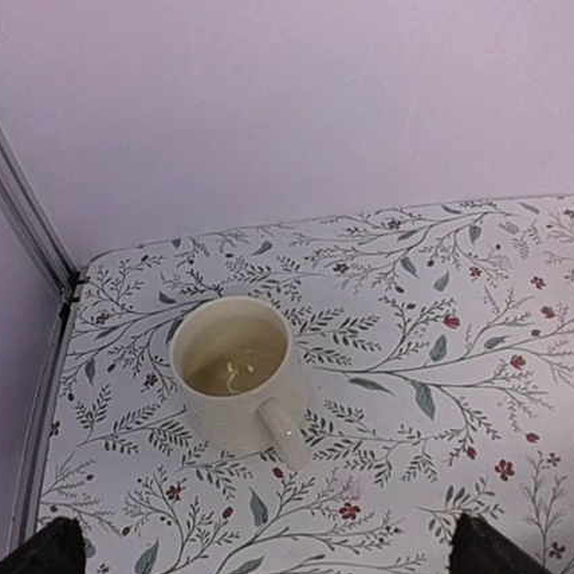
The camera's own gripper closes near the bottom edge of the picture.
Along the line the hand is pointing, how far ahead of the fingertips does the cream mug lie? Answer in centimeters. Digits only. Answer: 27.2
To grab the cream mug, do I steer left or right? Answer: left
